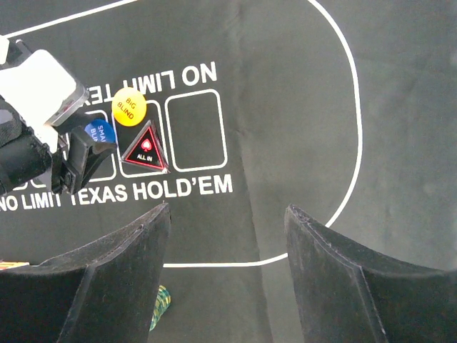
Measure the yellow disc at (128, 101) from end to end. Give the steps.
Physical span: about 4.9 cm
Edge pixels: (128, 87), (128, 126)
Span in pixels = 126 - 87 = 39 px
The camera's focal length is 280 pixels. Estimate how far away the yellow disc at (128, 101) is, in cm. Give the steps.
Depth = focal length * physical span / span in pixels = 280 * 4.9 / 39 = 35.2 cm
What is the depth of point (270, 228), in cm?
33.9
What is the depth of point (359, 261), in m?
0.075
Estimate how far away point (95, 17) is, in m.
0.360
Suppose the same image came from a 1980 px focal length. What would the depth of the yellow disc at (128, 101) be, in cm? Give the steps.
Depth = focal length * physical span / span in pixels = 1980 * 4.9 / 39 = 248.8 cm
